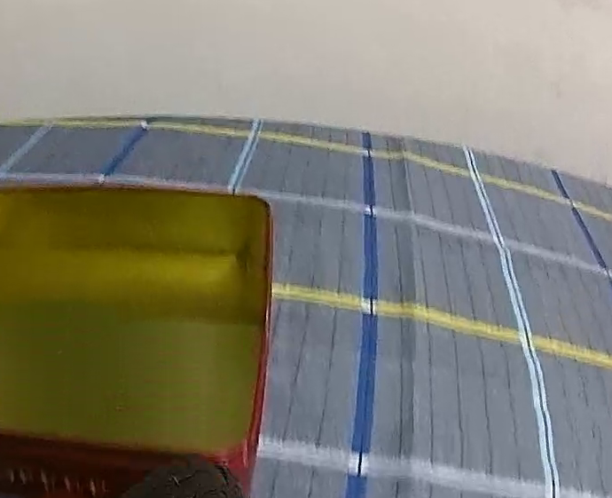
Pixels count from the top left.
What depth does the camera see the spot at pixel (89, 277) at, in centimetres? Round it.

32

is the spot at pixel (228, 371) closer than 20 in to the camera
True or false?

true

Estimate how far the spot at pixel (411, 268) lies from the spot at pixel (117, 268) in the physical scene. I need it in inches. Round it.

8

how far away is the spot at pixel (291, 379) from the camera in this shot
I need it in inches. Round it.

11

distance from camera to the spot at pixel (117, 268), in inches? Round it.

13

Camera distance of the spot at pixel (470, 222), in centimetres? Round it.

43

